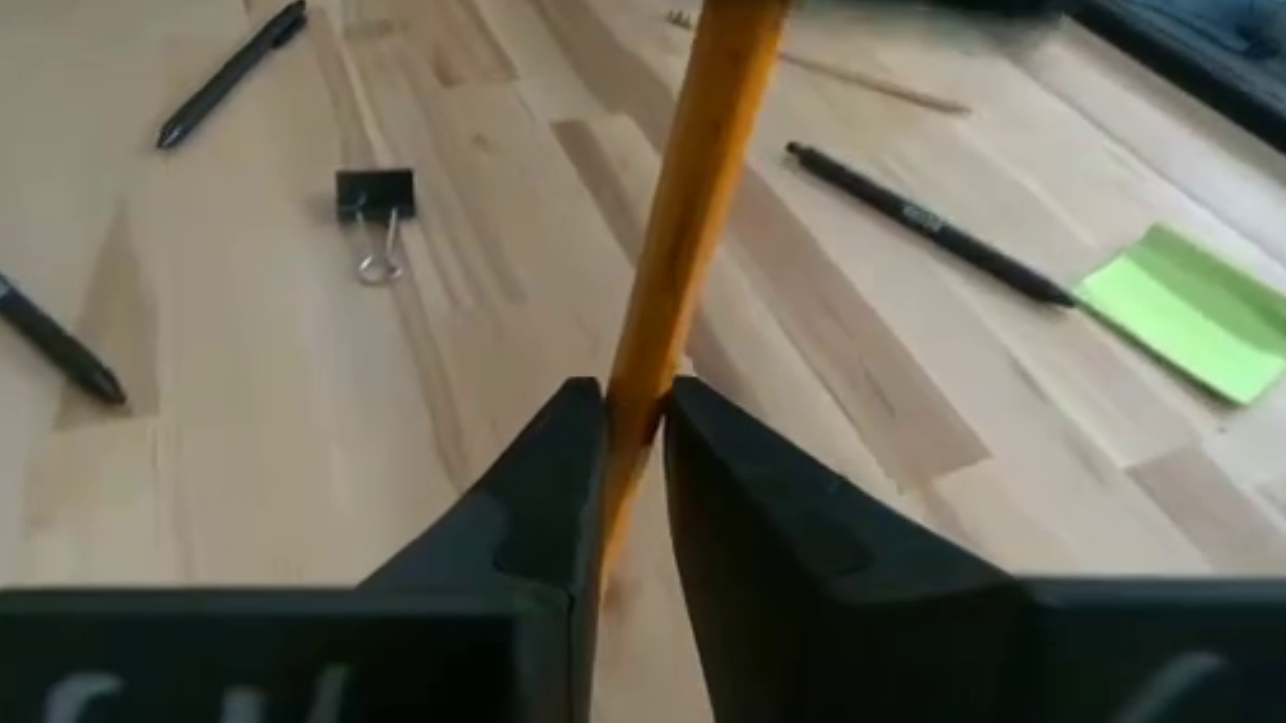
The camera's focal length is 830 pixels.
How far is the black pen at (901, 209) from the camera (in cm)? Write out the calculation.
Physical span ≈ 14.4 cm
Edge pixels: (787, 145), (1072, 307)
Span in pixels = √((1072 − 787)² + (307 − 145)²) = 328 px
Depth = focal length × physical span / span in pixels = 830 × 14.4 / 328 = 36.4 cm
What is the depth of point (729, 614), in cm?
7.8
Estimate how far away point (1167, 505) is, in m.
0.283
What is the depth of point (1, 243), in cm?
30.9
